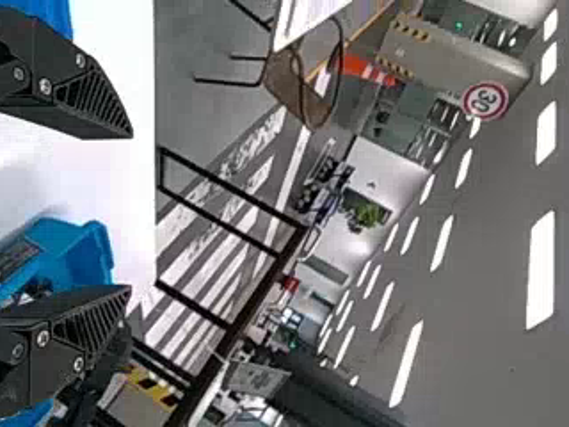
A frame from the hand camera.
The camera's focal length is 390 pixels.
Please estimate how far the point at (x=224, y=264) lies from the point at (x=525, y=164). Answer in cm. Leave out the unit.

405.0

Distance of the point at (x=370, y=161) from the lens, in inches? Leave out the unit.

416.4

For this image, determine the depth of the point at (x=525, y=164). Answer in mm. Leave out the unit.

5047

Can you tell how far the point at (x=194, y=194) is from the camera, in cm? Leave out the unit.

298.0

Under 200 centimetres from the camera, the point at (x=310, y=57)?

no

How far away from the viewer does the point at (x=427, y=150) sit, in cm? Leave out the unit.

1094.0

